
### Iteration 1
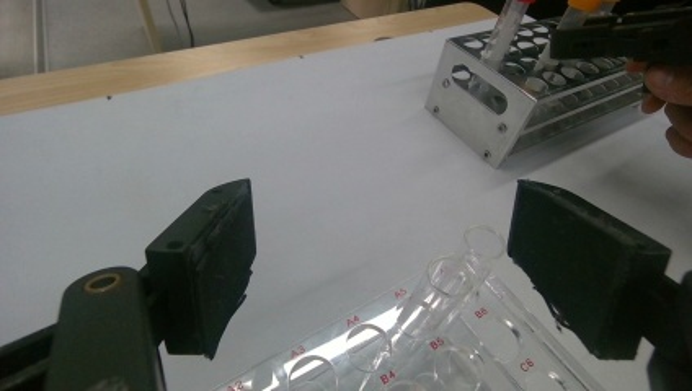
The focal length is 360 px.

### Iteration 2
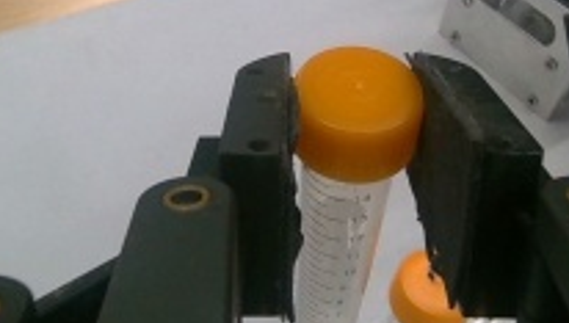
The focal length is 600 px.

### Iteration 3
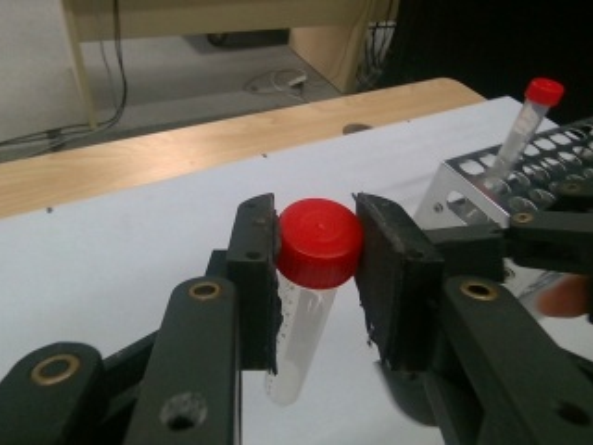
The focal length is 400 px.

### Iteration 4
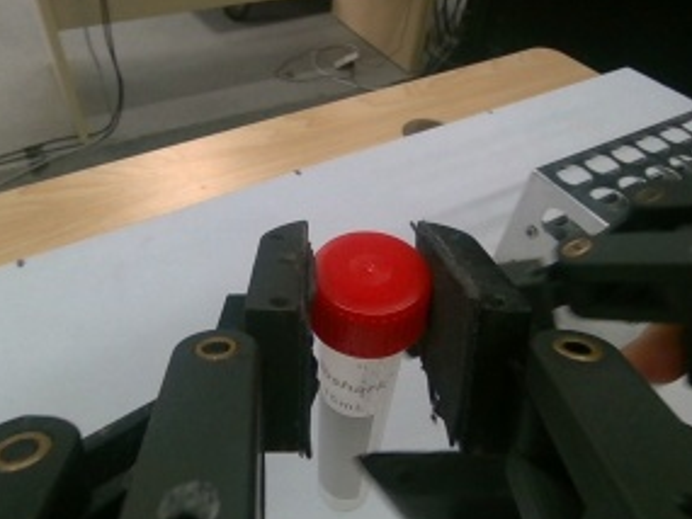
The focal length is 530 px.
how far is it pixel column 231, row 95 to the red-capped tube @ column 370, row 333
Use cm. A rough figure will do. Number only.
181
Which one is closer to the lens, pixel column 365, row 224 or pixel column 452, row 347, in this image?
pixel column 452, row 347
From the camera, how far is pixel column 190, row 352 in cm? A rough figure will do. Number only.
7
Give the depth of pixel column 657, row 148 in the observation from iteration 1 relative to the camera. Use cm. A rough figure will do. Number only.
36
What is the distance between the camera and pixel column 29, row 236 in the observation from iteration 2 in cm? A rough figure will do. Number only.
30
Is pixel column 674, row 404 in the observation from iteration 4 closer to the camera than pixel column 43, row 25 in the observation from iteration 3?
Yes.
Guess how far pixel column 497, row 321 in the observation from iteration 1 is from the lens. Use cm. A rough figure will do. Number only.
15
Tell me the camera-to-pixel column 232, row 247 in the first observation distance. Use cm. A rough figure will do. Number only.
8
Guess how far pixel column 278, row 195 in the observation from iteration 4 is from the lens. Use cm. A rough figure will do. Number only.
38
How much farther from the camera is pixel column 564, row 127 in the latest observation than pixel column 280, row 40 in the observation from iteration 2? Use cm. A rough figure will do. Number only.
8
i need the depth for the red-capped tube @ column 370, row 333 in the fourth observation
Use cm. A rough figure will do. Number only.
10
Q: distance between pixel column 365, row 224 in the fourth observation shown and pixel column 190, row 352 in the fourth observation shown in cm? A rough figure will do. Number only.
30
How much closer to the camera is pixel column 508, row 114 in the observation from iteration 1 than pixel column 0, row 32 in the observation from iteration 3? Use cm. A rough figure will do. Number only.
171
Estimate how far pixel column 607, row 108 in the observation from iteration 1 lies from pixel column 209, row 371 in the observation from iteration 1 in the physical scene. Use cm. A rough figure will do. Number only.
42
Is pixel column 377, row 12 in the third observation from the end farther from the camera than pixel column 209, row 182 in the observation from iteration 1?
Yes.
